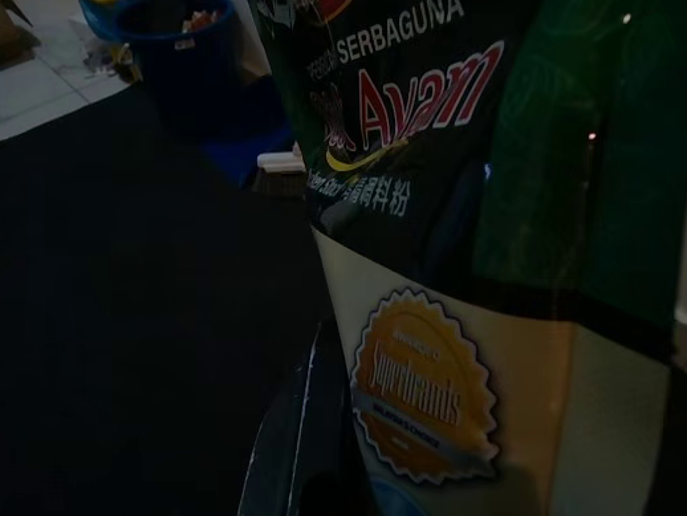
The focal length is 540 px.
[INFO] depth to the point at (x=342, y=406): 7.4 cm
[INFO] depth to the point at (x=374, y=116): 7.0 cm
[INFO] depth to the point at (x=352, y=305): 6.9 cm
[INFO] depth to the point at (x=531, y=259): 5.6 cm
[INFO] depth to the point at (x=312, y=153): 8.5 cm
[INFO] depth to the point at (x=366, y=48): 6.8 cm
